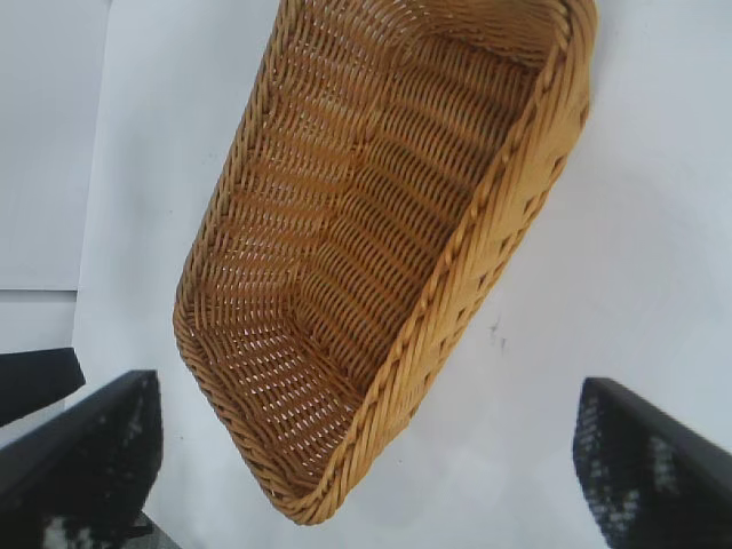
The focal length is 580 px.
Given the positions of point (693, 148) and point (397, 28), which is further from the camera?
point (397, 28)

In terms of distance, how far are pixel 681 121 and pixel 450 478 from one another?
21.2cm

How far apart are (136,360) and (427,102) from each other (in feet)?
1.27

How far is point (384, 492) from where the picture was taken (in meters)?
0.35

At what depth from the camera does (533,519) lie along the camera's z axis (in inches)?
11.43

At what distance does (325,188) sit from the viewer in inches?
15.37

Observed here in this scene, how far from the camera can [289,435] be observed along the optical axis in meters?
0.33

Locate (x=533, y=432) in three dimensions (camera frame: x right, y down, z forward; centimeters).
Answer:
(8.1, 8.5, 29.2)

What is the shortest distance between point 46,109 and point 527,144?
1.938ft

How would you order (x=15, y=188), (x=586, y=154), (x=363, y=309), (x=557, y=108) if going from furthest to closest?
(x=15, y=188)
(x=363, y=309)
(x=586, y=154)
(x=557, y=108)

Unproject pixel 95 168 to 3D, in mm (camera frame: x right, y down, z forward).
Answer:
(-308, -104, 664)

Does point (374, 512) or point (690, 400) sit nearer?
point (690, 400)

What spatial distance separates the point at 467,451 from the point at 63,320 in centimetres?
54.4

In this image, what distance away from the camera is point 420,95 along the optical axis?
35.6 cm

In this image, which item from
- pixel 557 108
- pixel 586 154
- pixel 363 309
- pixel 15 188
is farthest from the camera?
pixel 15 188

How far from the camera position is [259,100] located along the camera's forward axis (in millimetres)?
346

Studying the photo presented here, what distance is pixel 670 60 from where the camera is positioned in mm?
268

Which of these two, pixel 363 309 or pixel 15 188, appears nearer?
pixel 363 309

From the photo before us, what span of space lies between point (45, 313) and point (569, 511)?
601mm

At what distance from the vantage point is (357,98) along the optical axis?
0.37 m

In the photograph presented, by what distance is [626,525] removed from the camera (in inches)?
4.03

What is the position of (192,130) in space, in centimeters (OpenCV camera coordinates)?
(-16.0, -11.8, 53.2)

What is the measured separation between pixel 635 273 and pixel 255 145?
223 millimetres
